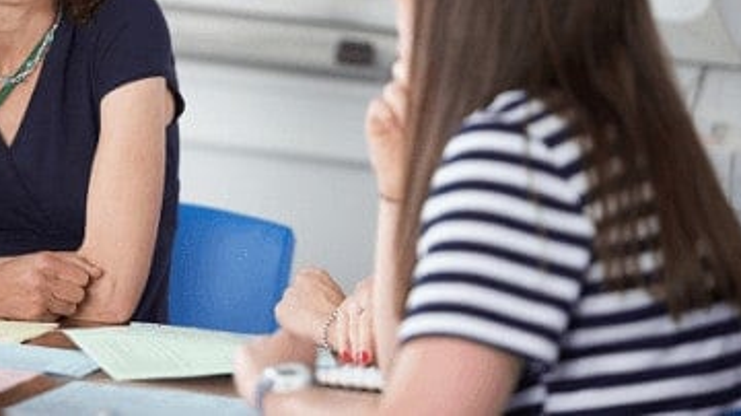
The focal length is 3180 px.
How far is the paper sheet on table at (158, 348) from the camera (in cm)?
264.4
